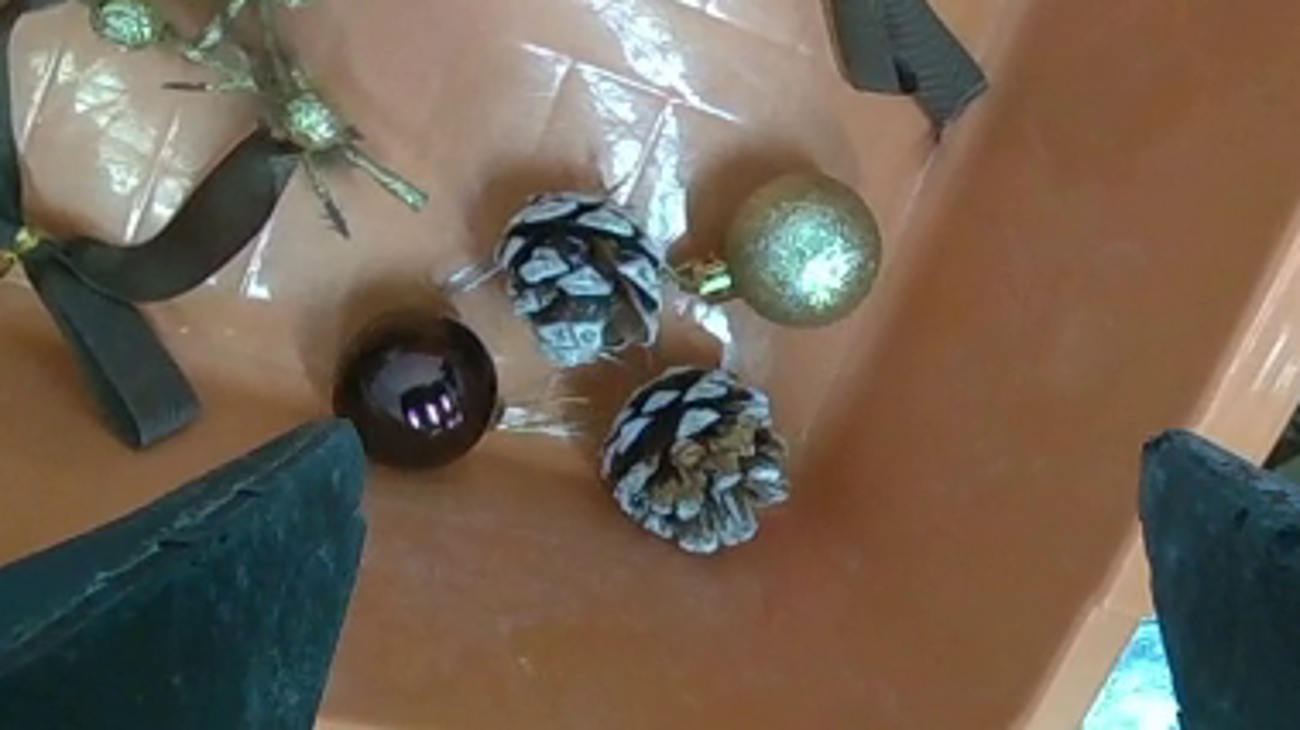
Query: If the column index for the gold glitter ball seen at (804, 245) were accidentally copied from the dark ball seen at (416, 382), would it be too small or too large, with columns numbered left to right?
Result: too small
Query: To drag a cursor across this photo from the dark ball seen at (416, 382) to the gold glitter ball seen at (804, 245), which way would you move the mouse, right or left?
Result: right
